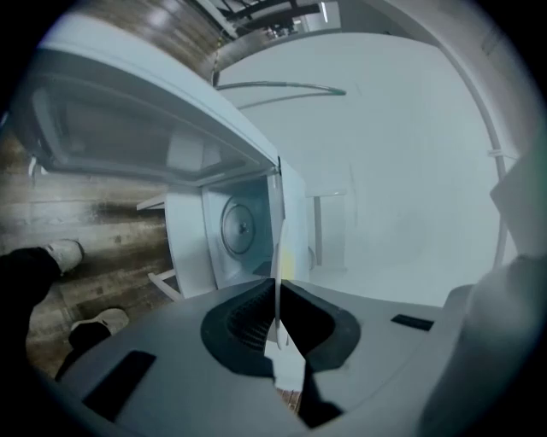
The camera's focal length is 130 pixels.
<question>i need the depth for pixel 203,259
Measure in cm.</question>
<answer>about 32.0 cm</answer>
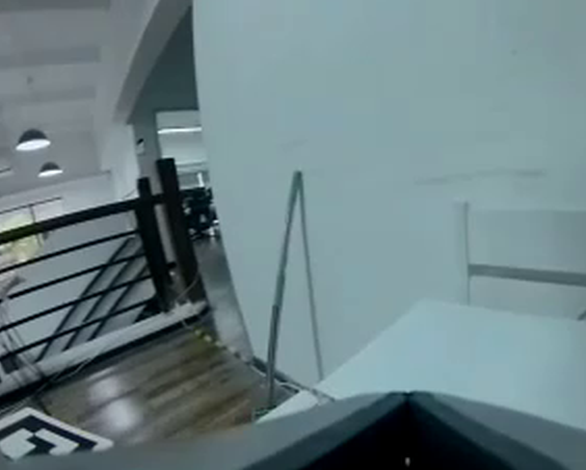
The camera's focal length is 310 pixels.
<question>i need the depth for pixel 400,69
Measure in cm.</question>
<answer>about 54.8 cm</answer>
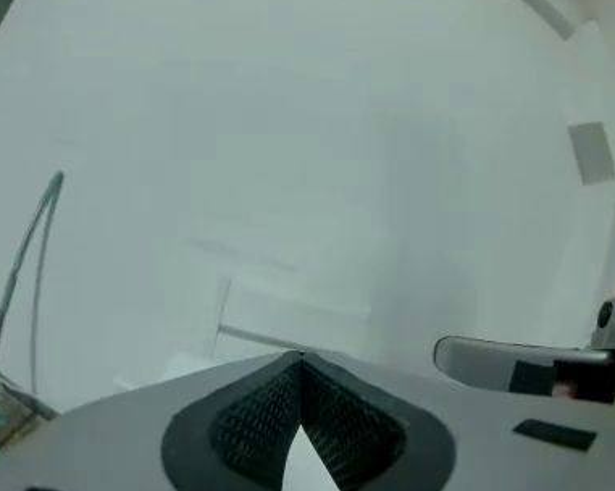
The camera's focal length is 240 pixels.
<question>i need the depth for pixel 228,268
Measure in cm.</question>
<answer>about 52.0 cm</answer>
